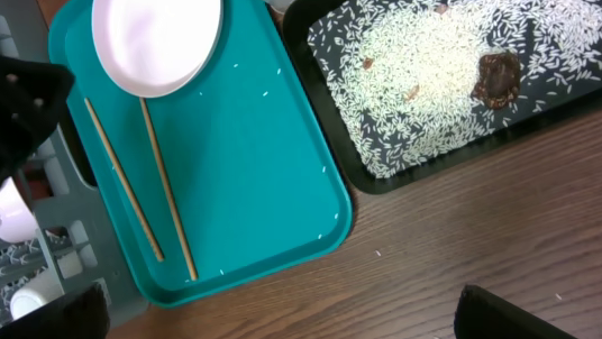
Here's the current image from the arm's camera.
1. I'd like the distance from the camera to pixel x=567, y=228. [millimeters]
305 mm
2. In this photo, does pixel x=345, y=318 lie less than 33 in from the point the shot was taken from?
Yes
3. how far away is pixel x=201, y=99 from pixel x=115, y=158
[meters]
0.151 m
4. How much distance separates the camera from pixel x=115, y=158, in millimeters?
455 mm
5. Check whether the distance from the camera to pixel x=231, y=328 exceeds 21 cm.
Yes
